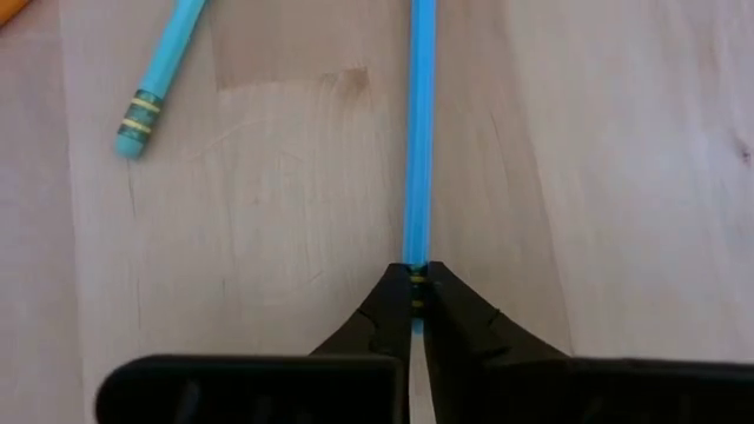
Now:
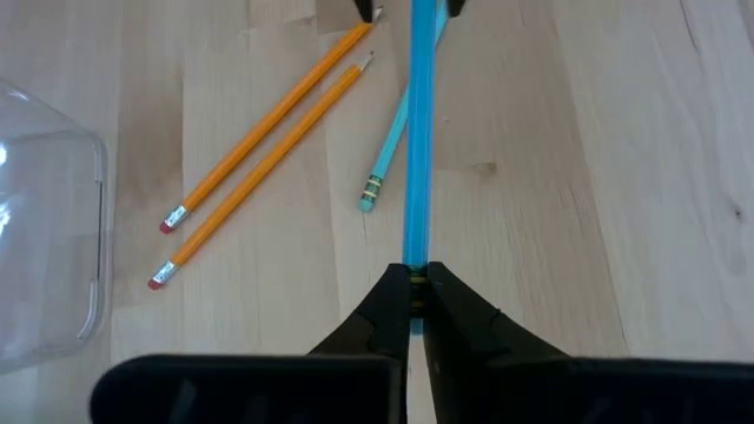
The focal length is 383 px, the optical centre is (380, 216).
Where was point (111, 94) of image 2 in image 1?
out of view
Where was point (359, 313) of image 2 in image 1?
on the gripper
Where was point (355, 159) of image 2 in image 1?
[116, 62]
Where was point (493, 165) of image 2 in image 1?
[360, 75]
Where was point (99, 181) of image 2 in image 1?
out of view
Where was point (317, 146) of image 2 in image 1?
[43, 37]
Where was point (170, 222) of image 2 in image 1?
out of view
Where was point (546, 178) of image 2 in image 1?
[450, 96]
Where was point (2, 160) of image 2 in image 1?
out of view
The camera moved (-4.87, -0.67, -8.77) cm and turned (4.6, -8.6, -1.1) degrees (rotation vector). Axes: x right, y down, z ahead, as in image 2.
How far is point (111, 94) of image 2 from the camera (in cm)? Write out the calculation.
Match in image 1: out of view, so can't triangulate
Depth by eye ~ 25.6 cm
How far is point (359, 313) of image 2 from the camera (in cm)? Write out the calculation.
Match in image 1: it moves with the camera, so can't triangulate
Depth by eye ~ 7.3 cm
